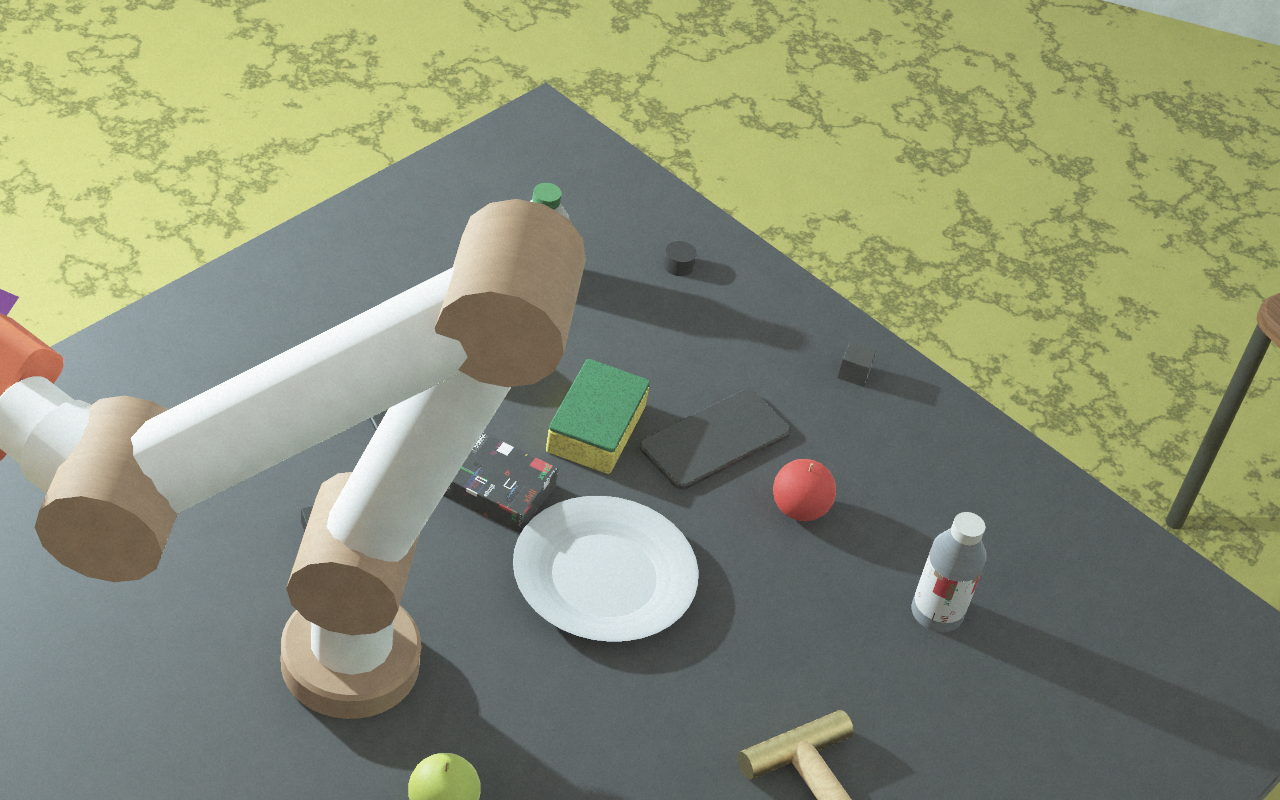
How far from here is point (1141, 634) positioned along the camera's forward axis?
84.49 inches

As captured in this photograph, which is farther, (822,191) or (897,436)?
(822,191)

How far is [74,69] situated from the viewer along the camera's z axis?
3.773 meters

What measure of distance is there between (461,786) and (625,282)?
72.5 centimetres

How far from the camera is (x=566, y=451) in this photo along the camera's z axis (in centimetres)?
219.8

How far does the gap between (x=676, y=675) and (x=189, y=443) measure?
60.5 cm

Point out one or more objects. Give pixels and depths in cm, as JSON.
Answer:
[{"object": "box", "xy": [502, 483], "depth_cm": 213.7}, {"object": "hammer", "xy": [802, 754], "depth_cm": 196.5}]

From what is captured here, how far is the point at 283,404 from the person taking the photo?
161.1 centimetres

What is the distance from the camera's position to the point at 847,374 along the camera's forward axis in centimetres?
233.1

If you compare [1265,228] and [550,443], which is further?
[1265,228]

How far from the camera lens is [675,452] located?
2223mm

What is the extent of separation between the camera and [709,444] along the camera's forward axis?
2.237 meters

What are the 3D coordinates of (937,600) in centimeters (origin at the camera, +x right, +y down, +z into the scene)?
(28.7, 19.3, 208.4)

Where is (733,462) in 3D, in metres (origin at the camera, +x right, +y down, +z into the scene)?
(0.096, 0.064, 2.226)

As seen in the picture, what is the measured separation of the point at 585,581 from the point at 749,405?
30.3 cm

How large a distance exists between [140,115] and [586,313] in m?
1.620

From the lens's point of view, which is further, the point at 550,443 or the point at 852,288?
the point at 852,288

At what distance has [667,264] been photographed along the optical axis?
2416mm
